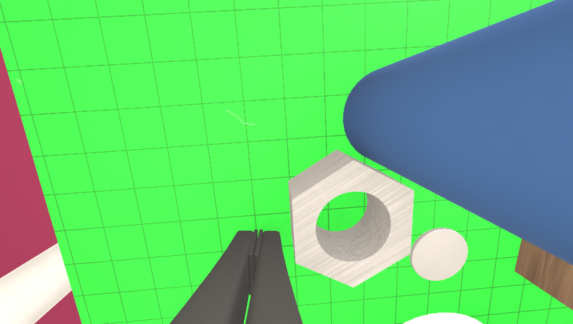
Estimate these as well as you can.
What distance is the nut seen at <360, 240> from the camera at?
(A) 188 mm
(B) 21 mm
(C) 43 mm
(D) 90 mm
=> D
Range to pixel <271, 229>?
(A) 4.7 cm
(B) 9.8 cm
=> B
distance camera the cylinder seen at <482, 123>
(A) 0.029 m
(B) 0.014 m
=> A
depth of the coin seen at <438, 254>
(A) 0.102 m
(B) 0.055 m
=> A
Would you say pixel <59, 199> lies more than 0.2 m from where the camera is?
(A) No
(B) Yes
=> A
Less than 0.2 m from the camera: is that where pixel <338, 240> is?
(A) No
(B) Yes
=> B
